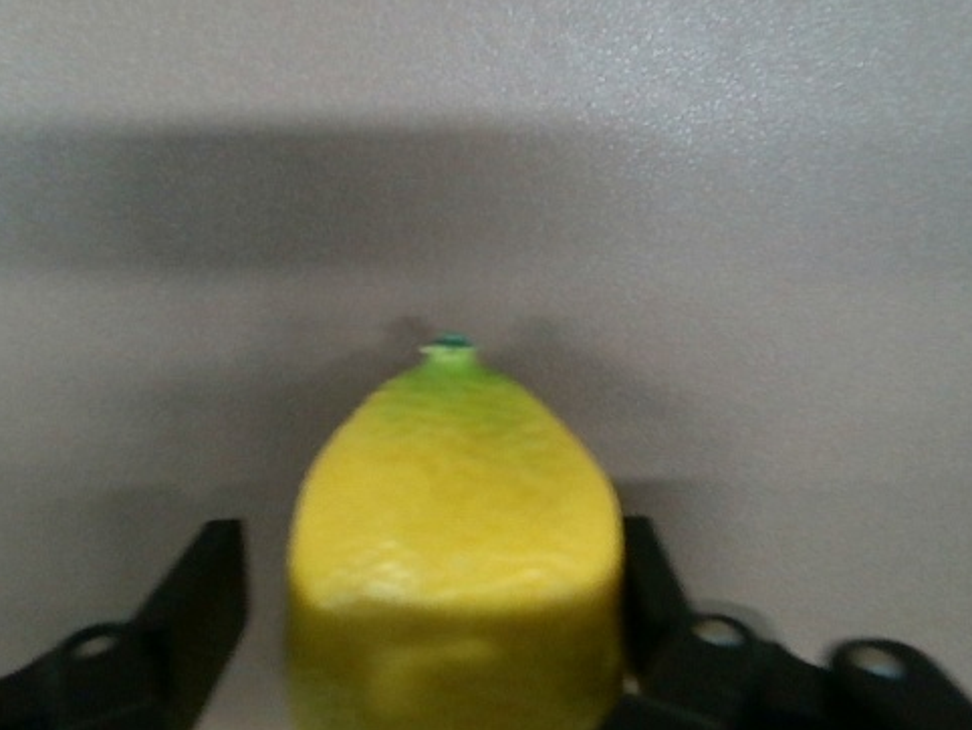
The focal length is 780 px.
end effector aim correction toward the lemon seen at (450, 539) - Right 0.2 inches, then up 1.1 inches.
